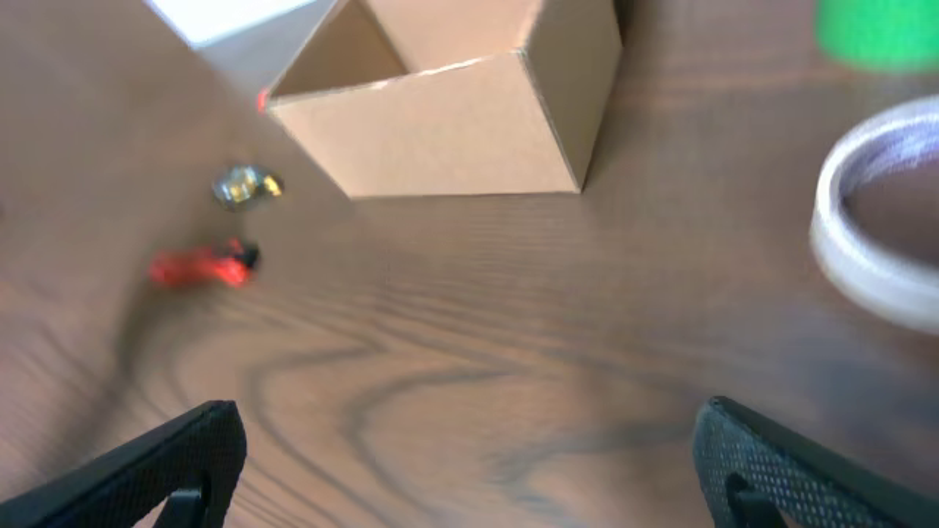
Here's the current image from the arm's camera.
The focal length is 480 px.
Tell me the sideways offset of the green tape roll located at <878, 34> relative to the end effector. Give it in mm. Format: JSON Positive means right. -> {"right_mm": 208}
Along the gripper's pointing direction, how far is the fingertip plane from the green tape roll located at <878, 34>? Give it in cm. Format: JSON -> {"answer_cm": 19.5}
